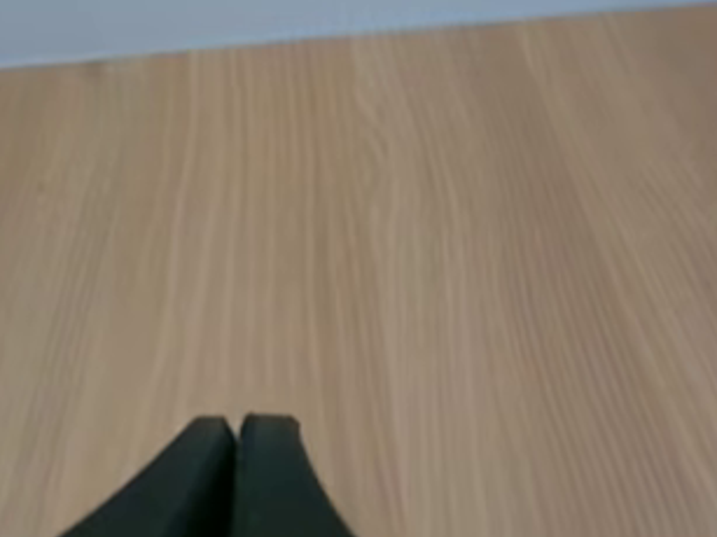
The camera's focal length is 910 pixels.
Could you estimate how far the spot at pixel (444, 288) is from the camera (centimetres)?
About 33.1 cm.
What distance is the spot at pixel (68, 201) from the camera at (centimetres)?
About 38.0 cm.
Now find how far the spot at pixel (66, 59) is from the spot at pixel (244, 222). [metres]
About 0.168 m.
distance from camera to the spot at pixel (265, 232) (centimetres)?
About 35.9 cm.
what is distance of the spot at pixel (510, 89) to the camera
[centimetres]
About 41.9 cm.
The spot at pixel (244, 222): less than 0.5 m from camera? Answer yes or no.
Yes.
